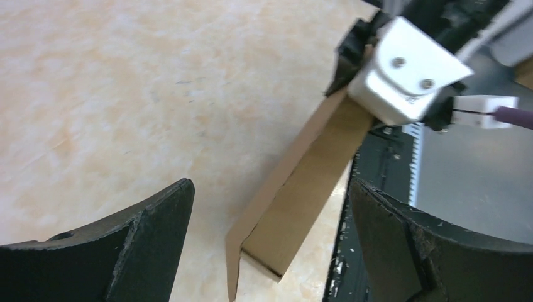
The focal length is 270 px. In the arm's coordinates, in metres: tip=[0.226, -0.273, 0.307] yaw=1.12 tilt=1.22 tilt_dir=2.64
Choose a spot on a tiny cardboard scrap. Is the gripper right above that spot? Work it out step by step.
Tiny cardboard scrap: at (267, 234)
Where the gripper would land: (255, 211)
Error right in the picture ≈ 0.013 m
Error up in the picture ≈ -0.019 m
Picture right, in the arm's axes = (cos(yaw), sin(yaw)) = (cos(1.12), sin(1.12)) = (0.436, 0.900)
Picture up, in the arm's axes = (-sin(yaw), cos(yaw)) = (-0.900, 0.436)
Move = error right · picture right + error up · picture up = 0.013 · (0.436, 0.900) + (-0.019) · (-0.900, 0.436) = (0.023, 0.003) m
Goal = tip + move = (0.226, -0.273) + (0.023, 0.003) = (0.249, -0.270) m
Length of the move = √(0.023² + 0.003²) = 0.023 m
Lined up (within 0.02 m)? 0.023 ≥ 0.02, so no
